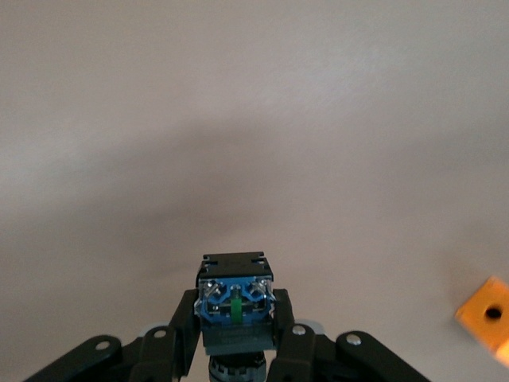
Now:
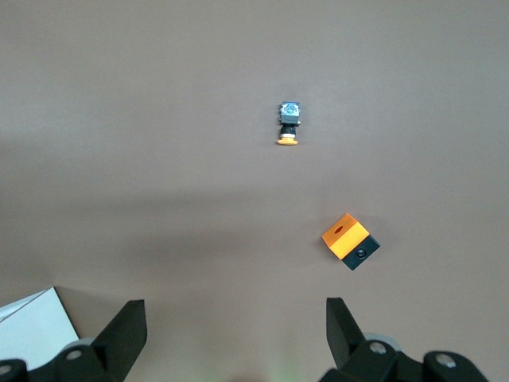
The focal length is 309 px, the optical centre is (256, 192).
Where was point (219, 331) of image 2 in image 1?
out of view
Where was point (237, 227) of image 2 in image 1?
[330, 322]
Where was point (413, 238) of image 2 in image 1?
out of view
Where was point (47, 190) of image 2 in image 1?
[49, 320]
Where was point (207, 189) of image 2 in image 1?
[279, 281]
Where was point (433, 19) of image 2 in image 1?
out of view
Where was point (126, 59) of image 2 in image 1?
[119, 113]
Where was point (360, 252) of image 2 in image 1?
out of view
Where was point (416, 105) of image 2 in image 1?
out of view
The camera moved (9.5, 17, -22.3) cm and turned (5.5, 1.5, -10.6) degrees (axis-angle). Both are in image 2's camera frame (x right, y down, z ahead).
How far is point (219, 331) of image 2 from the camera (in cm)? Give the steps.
Same point in image 1: out of view, so can't triangulate
Depth by eye ~ 67.9 cm
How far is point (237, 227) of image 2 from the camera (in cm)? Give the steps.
Same point in image 1: (330, 322)
Lens distortion: small
With the camera's turn undone = (330, 322) rotated by (-5.5, -1.5, 10.6) degrees = (296, 369)
Parallax in y = 369 - 227 = 142 px
Pixels from centre = 369 - 192 = 177 px
Depth = (focal length * move down - pixels from centre * move ahead) / parallax = (309 * 17 - 177 * (-22.3)) / 142 = (5253 - (-3947.1)) / 142 = 9200.1 / 142 = 64.8 cm
